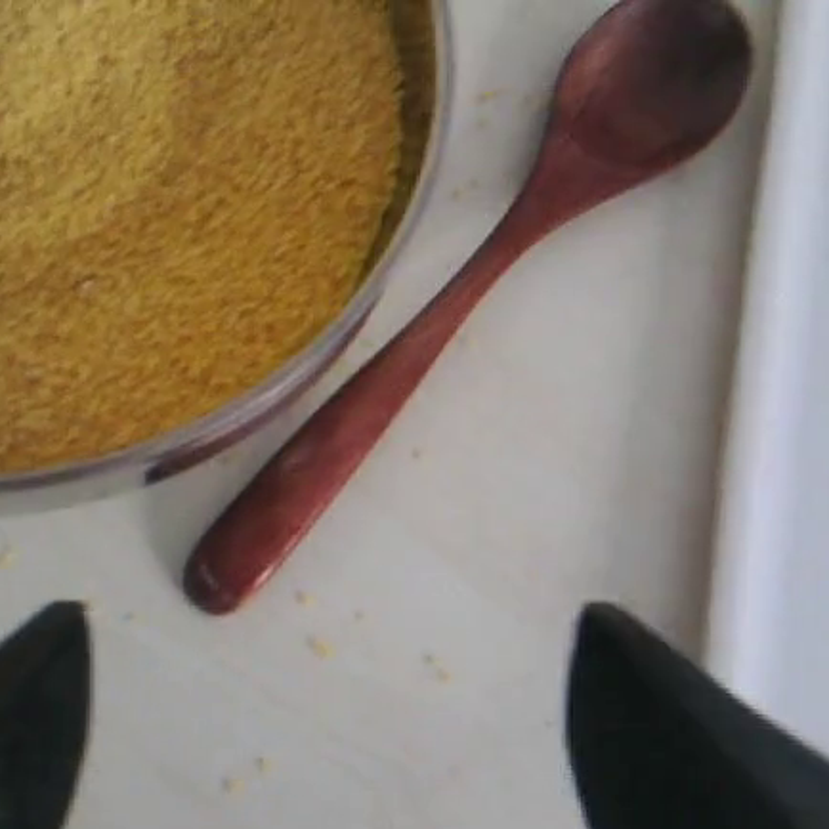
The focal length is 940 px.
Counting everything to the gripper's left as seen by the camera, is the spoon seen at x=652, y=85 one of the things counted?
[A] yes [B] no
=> B
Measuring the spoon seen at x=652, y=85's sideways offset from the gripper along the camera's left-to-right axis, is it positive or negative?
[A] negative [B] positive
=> B
